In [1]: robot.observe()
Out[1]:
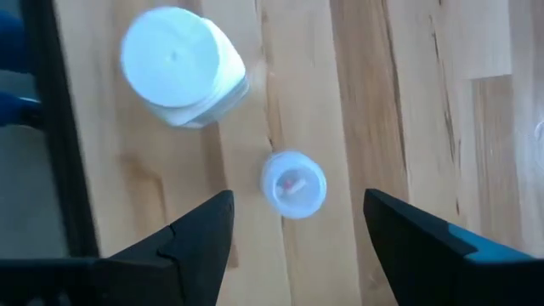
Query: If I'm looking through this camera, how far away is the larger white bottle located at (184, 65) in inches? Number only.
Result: 4.3
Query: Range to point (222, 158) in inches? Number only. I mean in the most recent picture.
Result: 7.8
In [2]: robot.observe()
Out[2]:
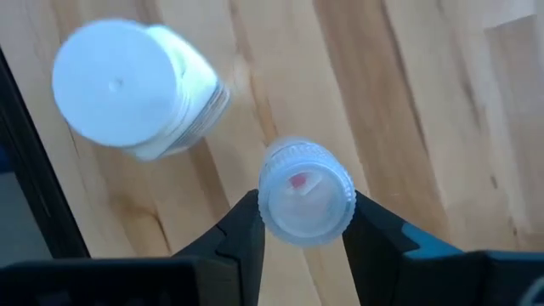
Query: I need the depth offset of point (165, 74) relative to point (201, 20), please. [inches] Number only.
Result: -3.1
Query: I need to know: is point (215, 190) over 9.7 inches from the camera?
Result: No
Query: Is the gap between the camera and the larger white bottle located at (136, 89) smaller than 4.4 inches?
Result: Yes
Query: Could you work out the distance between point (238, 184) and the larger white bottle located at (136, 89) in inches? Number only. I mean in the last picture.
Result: 4.0
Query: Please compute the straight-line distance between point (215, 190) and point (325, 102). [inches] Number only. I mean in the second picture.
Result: 3.5
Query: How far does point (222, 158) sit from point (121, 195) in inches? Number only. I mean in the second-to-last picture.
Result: 3.0
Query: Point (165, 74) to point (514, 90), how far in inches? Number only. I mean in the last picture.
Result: 8.4
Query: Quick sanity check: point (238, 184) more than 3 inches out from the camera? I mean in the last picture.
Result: Yes
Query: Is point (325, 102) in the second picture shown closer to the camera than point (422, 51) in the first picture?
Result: Yes
